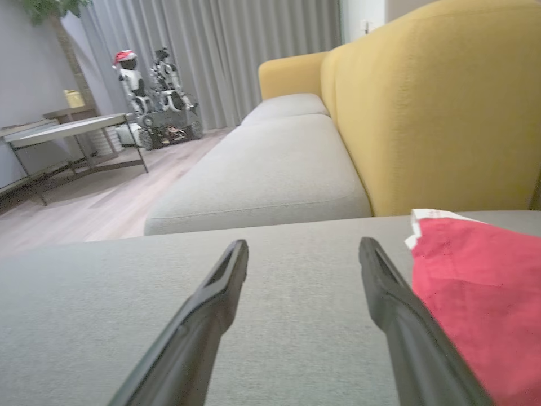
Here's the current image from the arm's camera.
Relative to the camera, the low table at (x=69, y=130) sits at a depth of 199 centimeters.
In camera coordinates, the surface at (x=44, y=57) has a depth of 298 centimeters.
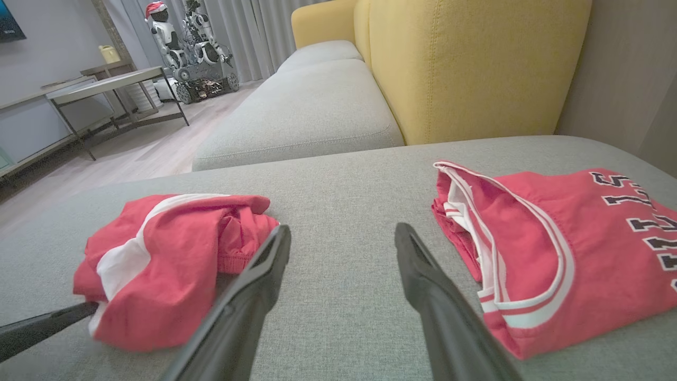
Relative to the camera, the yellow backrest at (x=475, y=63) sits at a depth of 47 centimeters.
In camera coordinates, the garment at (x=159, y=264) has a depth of 20 centimeters.
